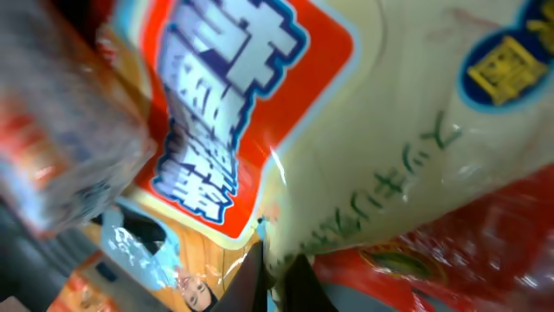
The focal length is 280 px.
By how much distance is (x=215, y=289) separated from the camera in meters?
0.12

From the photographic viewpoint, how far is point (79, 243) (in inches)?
6.49

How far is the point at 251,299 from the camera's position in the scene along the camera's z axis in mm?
63

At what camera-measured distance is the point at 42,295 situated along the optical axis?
7.09 inches

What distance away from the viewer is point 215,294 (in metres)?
0.12

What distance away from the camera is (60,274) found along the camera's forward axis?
0.592 feet

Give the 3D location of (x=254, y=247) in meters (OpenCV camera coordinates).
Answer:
(-0.007, 0.028, 0.086)

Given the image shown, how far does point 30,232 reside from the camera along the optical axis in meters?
0.17

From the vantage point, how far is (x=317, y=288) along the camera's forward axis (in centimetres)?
6.4

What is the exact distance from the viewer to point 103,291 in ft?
0.45

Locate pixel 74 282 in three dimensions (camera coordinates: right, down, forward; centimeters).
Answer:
(-9.9, 6.1, 13.6)
